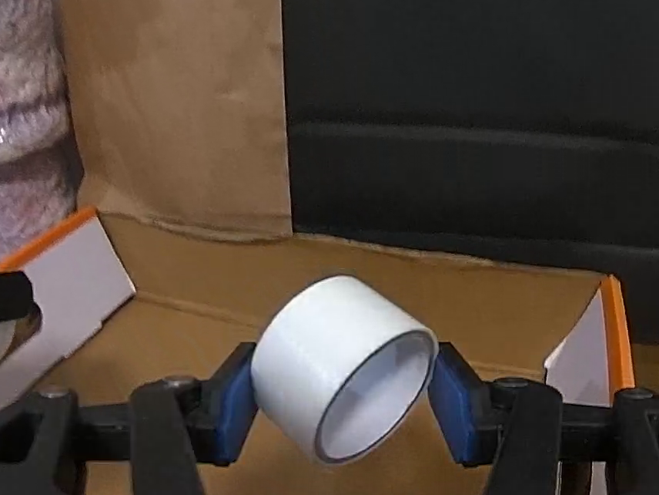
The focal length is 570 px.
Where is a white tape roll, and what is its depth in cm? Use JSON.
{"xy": [342, 365], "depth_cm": 11.4}
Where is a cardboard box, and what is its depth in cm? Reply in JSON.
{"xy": [201, 298], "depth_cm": 37.0}
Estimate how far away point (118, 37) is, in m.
0.386
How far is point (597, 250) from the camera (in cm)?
31.1
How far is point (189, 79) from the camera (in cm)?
37.3
